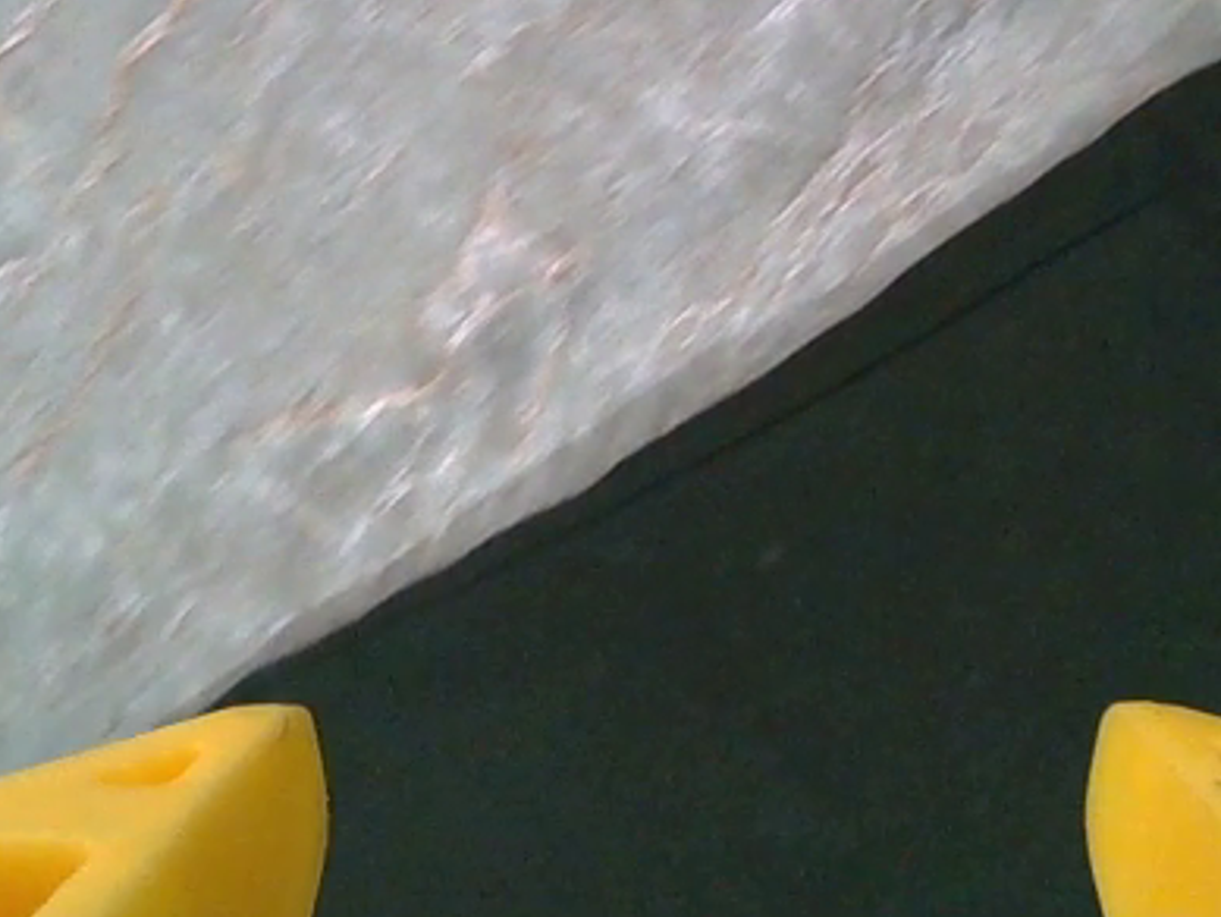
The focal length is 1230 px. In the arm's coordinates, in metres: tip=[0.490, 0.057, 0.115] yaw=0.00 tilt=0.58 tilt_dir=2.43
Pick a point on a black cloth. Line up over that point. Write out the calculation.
Black cloth: pixel (940, 595)
Spot straight below the gripper: (988, 497)
Offset right in the picture ≈ -0.007 m
Offset up in the picture ≈ -0.016 m
Picture right, in the arm's axes = (cos(yaw), sin(yaw)) = (cos(0.00), sin(0.00)) = (1.000, 0.000)
Picture up, in the arm's axes = (-sin(yaw), cos(yaw)) = (0.000, 1.000)
Move = offset right × picture right + offset up × picture up = -0.007 × (1.000, 0.000) + (-0.016) × (0.000, 1.000) = (-0.007, -0.016) m
New position = tip + move = (0.490, 0.057) + (-0.007, -0.016) = (0.483, 0.041) m
Length of the move = √((-0.007)² + (-0.016)²) = 0.017 m
Lined up to begin with (within 0.02 m)? 0.017 < 0.02, so yes
